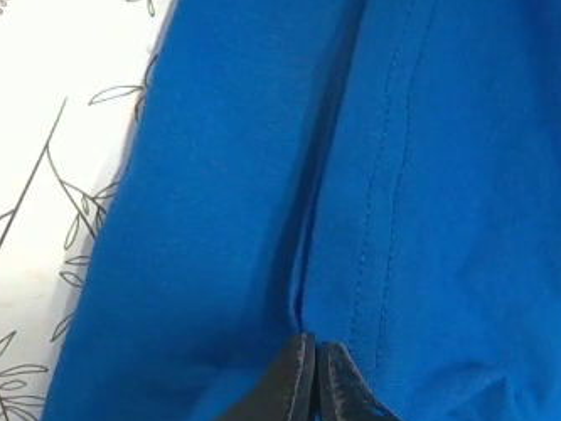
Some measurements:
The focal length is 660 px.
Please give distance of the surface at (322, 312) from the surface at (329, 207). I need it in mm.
Approx. 26 mm.
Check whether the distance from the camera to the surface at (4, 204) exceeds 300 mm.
No.
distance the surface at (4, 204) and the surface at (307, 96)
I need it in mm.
Approx. 71 mm.
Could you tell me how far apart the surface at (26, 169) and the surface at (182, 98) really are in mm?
Approx. 36 mm.
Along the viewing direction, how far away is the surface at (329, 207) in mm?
Approx. 161 mm.
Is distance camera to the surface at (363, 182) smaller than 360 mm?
Yes.
